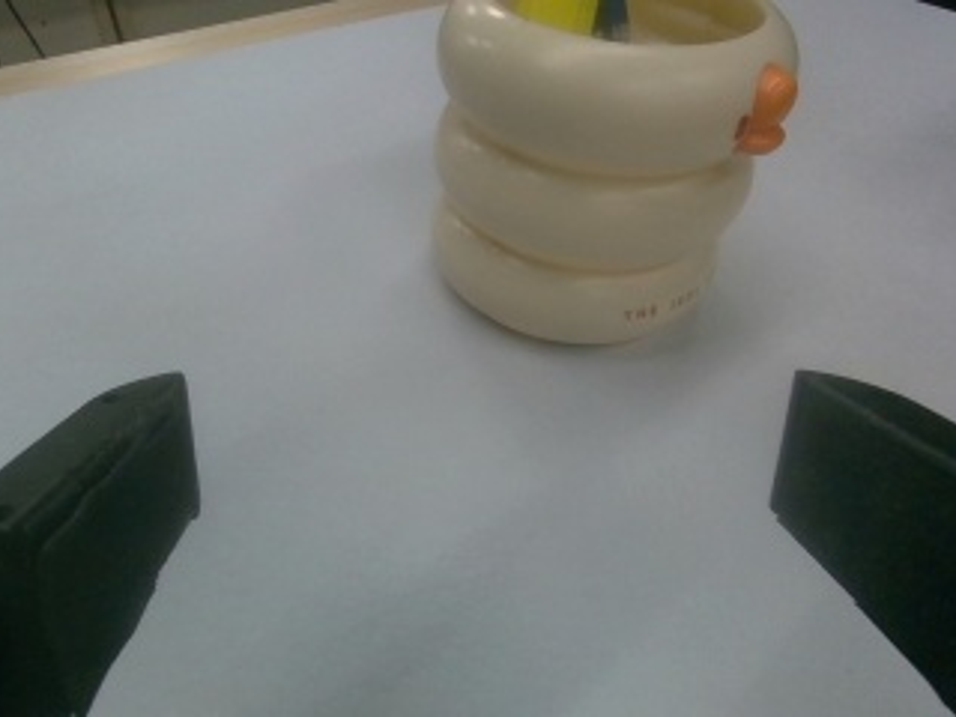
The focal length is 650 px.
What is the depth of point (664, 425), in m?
0.203
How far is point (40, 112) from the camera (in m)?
0.328
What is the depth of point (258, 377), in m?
0.212
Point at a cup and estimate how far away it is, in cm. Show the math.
Pixel: (601, 180)
Edge pixels: (437, 171), (751, 171)
Span in pixels = 751 - 437 = 314 px
True span ≈ 9.3 cm
Depth = focal length * true span / span in pixels = 650 * 9.3 / 314 = 19.3 cm
